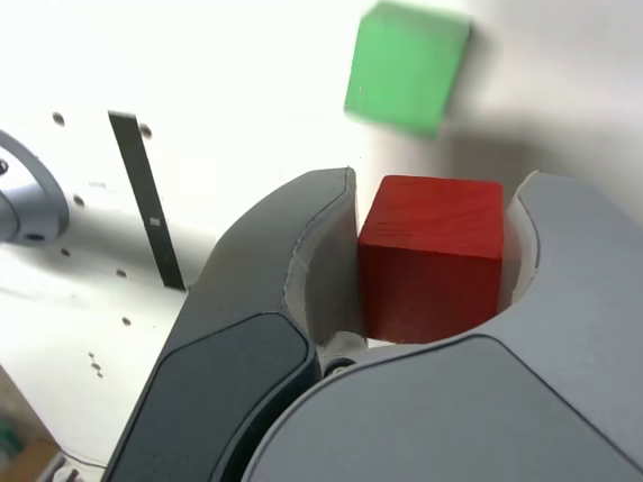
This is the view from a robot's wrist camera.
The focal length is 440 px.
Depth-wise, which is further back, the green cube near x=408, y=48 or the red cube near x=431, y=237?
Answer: The green cube
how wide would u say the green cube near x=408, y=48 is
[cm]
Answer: Approx. 3.9 centimetres
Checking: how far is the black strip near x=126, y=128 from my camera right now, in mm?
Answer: Approx. 269 millimetres
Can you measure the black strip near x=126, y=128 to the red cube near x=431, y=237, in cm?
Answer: Approx. 22.9 centimetres
